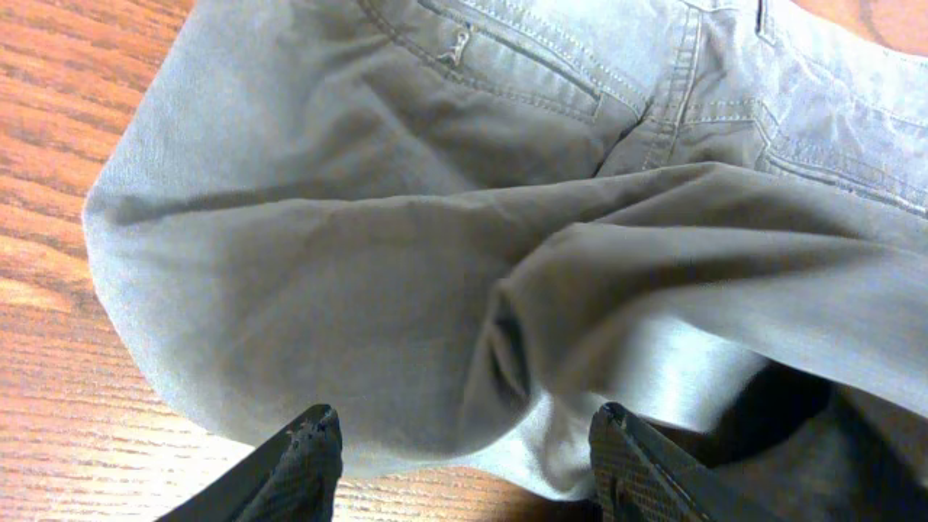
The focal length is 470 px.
Along the gripper's own axes, the grey cloth near column 471, row 216 is offset from the fingertips by 0.2 cm right, 0.5 cm up and 10.7 cm forward.
